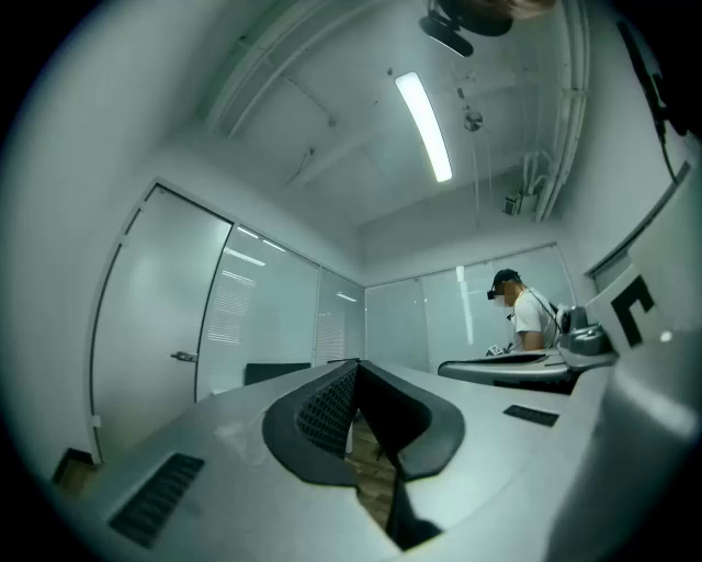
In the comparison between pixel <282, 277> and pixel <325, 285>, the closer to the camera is pixel <282, 277>.
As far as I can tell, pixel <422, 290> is 271 centimetres from the camera.
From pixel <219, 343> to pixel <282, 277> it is 99 centimetres.
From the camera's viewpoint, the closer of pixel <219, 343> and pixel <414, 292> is pixel <219, 343>.
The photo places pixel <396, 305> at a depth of 291 centimetres.
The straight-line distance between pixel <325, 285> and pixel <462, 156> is 298 centimetres.
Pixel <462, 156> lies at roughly 194 centimetres from the camera.
